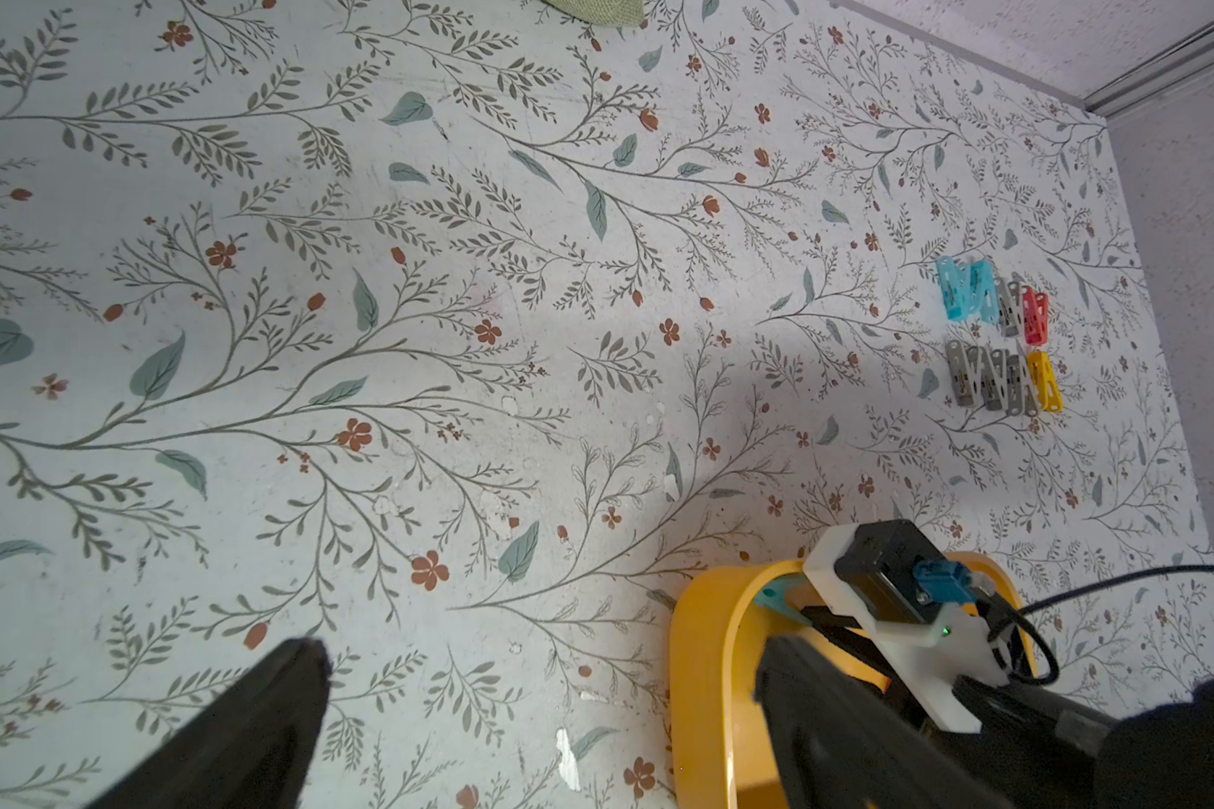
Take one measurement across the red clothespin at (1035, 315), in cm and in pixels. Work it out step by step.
True size ≈ 5.8 cm
Edges: (1035, 292), (1037, 345)
Size in the image = √((1037 − 1035)² + (345 − 292)²) = 53 px
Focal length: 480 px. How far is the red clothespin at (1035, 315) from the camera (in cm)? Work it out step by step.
Distance from the camera = focal length × true size / size in the image = 480 × 5.8 / 53 = 52.5 cm
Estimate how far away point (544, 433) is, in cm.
29.5
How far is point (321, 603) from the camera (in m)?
0.239
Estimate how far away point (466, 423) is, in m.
0.280
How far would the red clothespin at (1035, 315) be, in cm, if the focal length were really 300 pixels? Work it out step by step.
Distance from the camera = focal length × true size / size in the image = 300 × 5.8 / 53 = 32.8 cm
